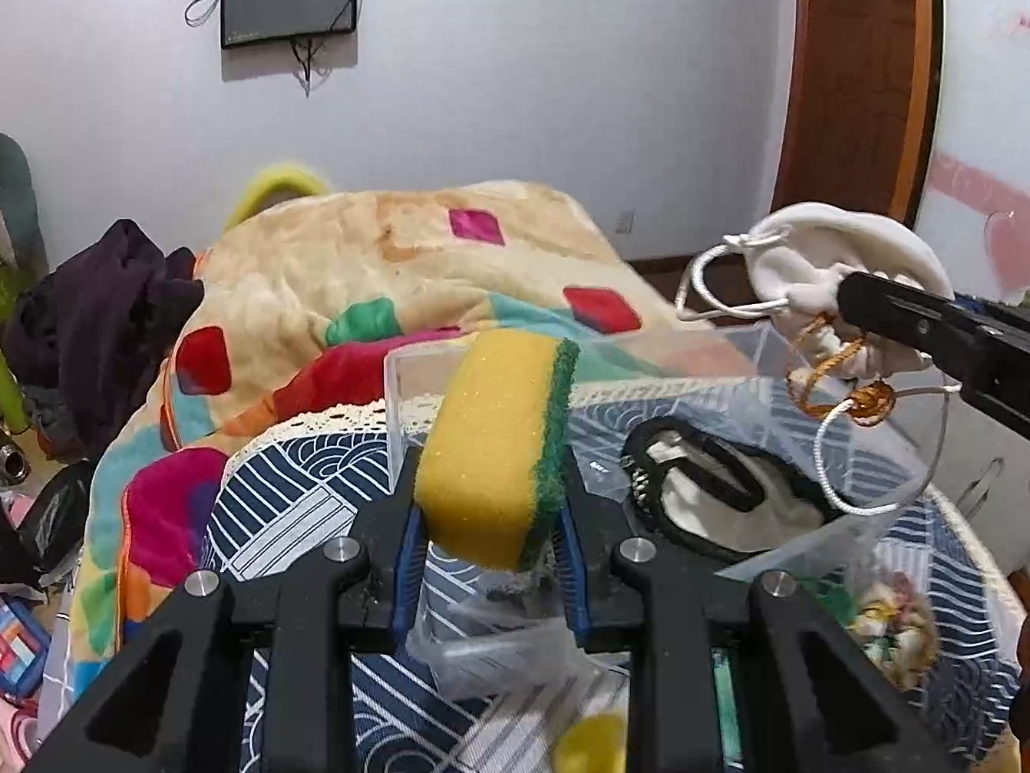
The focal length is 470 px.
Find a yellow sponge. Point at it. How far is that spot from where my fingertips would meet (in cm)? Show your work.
Where the fingertips would meet: pixel (491, 465), depth: about 13.1 cm
Yellow sponge: pixel (489, 484), depth: about 8.9 cm
Ahead = object depth - fingertip depth = 8.9 - 13.1 = -4.2 cm
Right of the fingertips: about 0.0 cm
Down from the fingertips: about -0.7 cm
Straight-line distance = sqrt(ahead^2 + right^2 + down^2) = sqrt((-4.2)^2 + 0.0^2 + (-0.7)^2) = 4.3 cm
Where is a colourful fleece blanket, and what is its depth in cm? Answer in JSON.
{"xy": [322, 284], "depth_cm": 60.5}
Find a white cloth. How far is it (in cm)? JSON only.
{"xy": [830, 242], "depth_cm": 13.3}
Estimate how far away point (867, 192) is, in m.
1.399
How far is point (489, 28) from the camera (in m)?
1.259
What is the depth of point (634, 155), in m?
1.688
